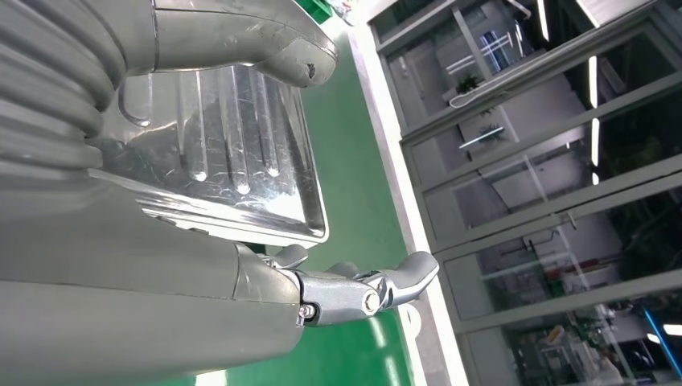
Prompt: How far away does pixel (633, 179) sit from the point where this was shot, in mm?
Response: about 2173 millimetres

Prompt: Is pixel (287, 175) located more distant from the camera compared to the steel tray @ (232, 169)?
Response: yes

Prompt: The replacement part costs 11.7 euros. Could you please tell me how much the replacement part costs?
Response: 11.7 euros.

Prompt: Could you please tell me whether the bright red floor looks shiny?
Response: The floor is actually green rather than red, and it does look shiny.

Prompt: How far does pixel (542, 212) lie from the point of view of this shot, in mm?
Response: about 2463 millimetres

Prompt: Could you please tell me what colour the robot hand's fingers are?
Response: Grey and silver.

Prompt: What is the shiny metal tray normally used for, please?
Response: A tray like that is normally used for holding or carrying items.

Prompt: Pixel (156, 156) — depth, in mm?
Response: about 236 millimetres

